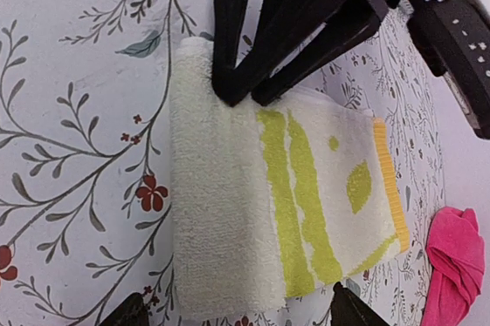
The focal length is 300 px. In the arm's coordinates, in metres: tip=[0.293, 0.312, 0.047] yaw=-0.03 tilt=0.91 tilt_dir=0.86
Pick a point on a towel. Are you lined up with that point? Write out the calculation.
Towel: at (455, 243)
Where the gripper would land, going straight down: (196, 291)
Offset right in the image ≈ 0.373 m
Offset up in the image ≈ -0.024 m, ignoring height (the point only appears above the landing spot because of the viewpoint)
Image right, in the arm's axes = (cos(yaw), sin(yaw)) = (cos(-0.03), sin(-0.03)) = (1.000, -0.030)
Image up, in the arm's axes = (-sin(yaw), cos(yaw)) = (0.030, 1.000)
Move = offset right × image right + offset up × image up = 0.373 × (1.000, -0.030) + (-0.024) × (0.030, 1.000) = (0.372, -0.035) m
Target = tip + move = (0.293, 0.312) + (0.372, -0.035) = (0.665, 0.277) m
Length of the move = √(0.372² + (-0.035)²) = 0.374 m
Lined up (within 0.02 m)? 0.374 ≥ 0.02, so no
